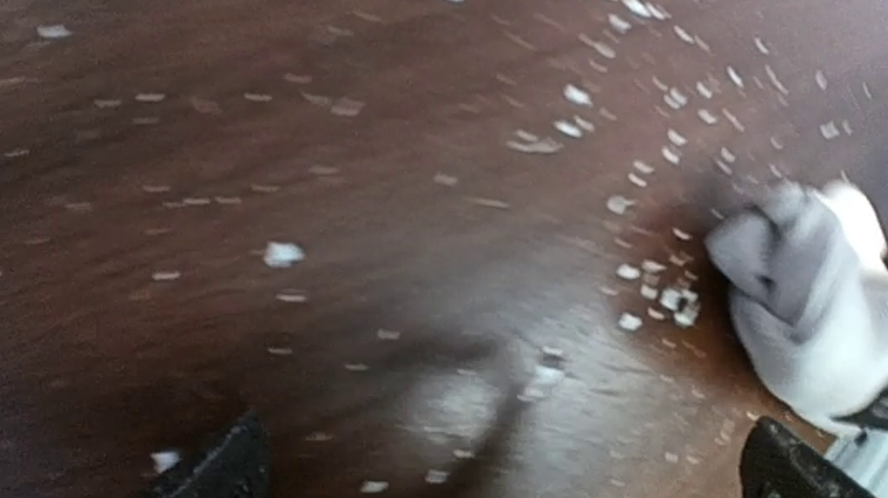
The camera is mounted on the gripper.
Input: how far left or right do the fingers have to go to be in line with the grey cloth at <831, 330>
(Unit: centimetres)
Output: right by 8.4
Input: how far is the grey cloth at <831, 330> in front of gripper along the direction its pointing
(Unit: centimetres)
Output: 3.2
